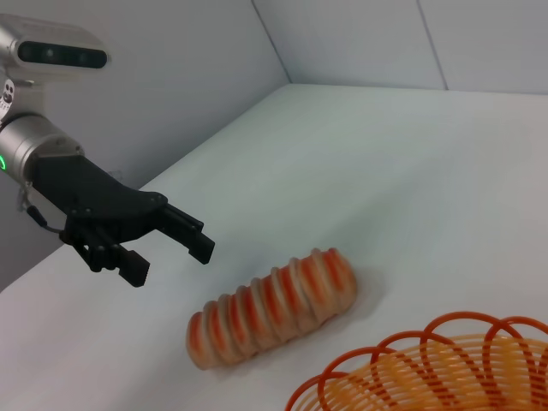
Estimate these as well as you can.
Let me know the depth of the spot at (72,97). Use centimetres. I'd say 82.3 cm.
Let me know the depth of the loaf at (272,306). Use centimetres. I'd say 40.1 cm.
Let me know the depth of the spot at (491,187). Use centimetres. I'd say 44.3 cm.
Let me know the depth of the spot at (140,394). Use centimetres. I'd say 44.8 cm.
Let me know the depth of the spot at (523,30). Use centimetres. I'd say 48.4 cm.
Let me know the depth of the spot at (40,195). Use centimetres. I'd say 43.6 cm.
